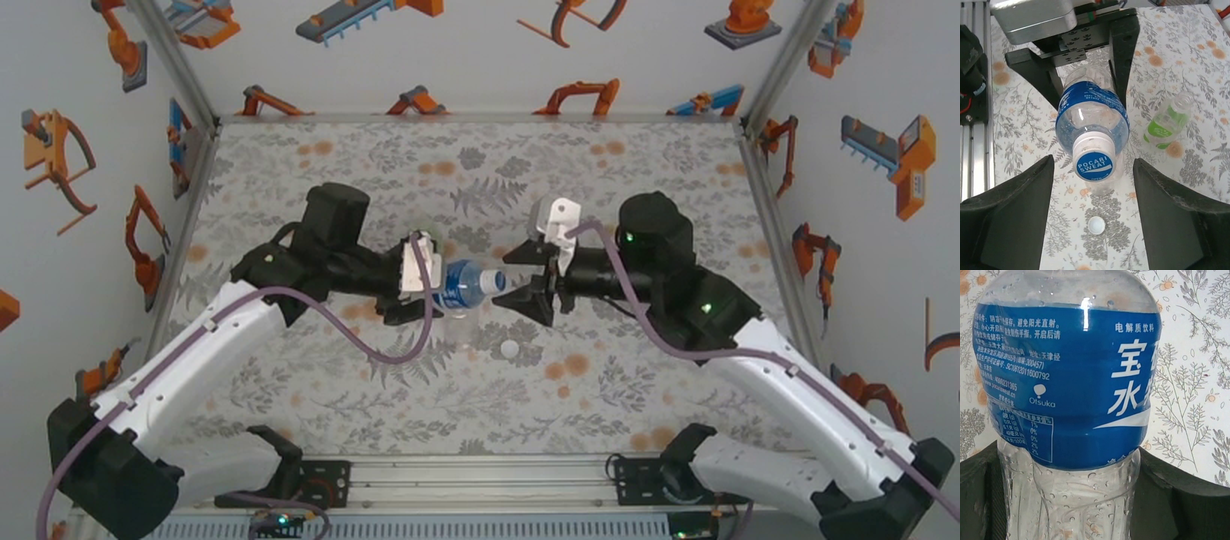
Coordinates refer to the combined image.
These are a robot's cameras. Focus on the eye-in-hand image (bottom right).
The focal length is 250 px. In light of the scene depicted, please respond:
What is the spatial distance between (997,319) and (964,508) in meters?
0.056

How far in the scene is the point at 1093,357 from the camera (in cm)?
6.2

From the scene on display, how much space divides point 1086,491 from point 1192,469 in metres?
0.278

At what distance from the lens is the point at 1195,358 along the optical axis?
348mm

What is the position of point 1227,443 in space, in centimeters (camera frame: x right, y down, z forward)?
(15.9, 4.7, 32.4)

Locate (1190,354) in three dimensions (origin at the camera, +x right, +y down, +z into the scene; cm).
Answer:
(12.4, -6.7, 35.0)

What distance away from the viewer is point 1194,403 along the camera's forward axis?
0.338 m

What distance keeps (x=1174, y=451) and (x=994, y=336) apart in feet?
1.001

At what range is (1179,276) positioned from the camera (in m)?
0.371

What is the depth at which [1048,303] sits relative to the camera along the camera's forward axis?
6.0cm

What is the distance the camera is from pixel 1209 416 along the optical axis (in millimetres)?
333

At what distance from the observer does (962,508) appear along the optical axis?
0.231 feet

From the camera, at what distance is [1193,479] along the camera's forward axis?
8.6 cm

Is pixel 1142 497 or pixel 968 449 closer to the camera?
pixel 1142 497

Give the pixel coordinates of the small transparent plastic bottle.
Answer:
(1067, 511)

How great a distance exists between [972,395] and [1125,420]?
385 millimetres

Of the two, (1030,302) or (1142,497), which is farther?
(1142,497)

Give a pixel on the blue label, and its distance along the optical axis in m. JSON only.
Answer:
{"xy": [1067, 381], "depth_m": 0.063}
